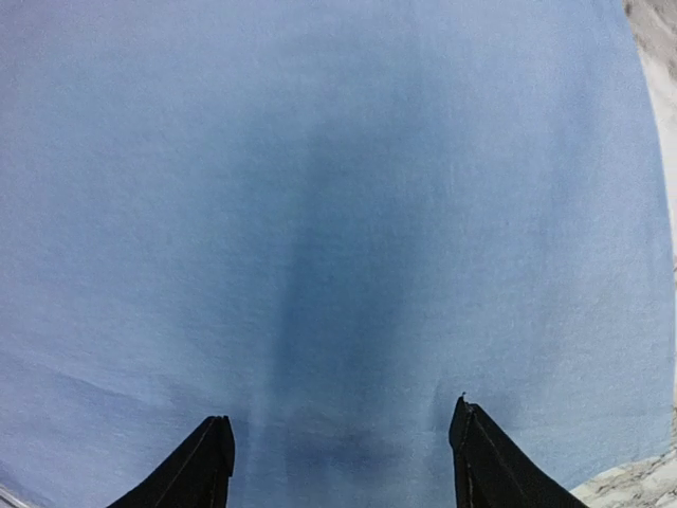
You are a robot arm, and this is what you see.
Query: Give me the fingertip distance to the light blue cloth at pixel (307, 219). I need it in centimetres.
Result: Around 6.5 centimetres
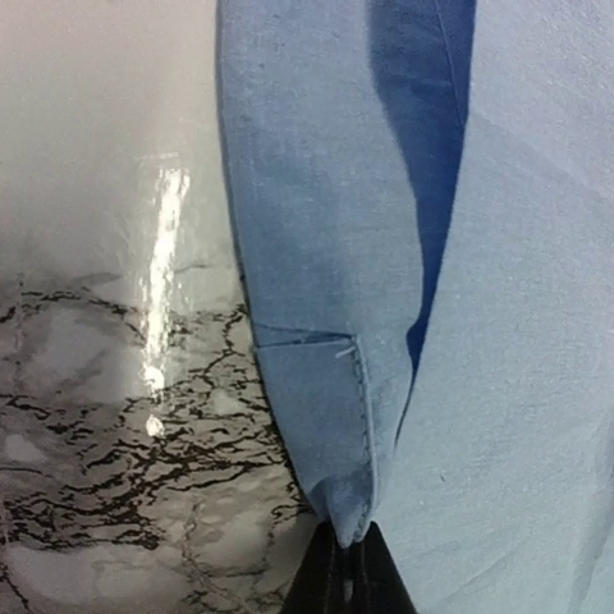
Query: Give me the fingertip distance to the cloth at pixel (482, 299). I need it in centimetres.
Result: Around 7.3 centimetres
